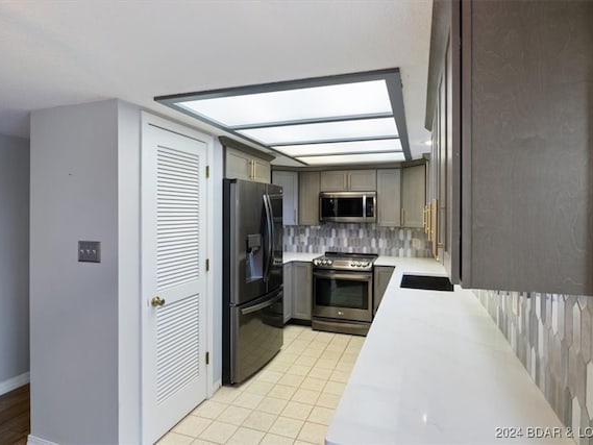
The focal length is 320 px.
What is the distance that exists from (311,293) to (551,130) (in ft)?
12.0

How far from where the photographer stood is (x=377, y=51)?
1.28 metres

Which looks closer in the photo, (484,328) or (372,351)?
(372,351)

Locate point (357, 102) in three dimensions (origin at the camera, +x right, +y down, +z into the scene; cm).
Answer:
(35, -68, 178)

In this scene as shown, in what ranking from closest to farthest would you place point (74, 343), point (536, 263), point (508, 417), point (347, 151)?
point (536, 263) < point (508, 417) < point (74, 343) < point (347, 151)

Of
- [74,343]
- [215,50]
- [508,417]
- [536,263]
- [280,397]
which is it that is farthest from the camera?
[280,397]

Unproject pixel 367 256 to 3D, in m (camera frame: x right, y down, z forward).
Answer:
(1.00, 0.48, 4.36)

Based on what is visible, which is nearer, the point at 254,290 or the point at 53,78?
the point at 53,78

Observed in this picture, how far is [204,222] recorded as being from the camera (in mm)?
2578

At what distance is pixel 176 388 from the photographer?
2306 mm

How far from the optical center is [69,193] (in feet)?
6.66

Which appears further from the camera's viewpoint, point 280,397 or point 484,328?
point 280,397

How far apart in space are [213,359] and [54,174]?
179cm

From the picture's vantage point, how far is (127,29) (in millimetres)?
1165

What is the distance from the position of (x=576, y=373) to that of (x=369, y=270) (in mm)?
3042

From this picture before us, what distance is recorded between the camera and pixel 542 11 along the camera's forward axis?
67cm

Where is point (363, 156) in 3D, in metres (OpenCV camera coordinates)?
(0.74, -0.72, 3.46)

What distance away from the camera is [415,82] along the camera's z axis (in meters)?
1.56

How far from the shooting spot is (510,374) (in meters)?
1.19

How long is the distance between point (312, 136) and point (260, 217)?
95 centimetres

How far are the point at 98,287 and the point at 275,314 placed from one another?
1.78 m

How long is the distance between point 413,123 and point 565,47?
63.9 inches

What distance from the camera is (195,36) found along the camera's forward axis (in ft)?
3.97
